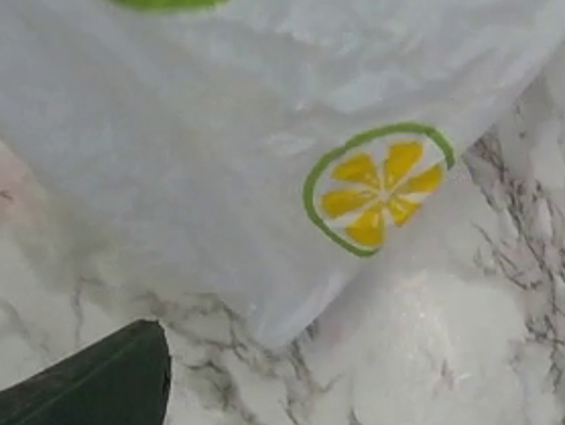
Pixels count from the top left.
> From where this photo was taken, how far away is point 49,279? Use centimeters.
Close to 39.2 cm.
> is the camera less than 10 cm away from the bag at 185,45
Nope
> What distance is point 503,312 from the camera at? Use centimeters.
The camera is 38.4 cm from point 503,312.
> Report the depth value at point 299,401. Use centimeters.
Depth: 38.6 cm.
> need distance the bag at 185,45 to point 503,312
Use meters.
Somewhere around 0.210 m.
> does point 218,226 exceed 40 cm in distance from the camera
Nope
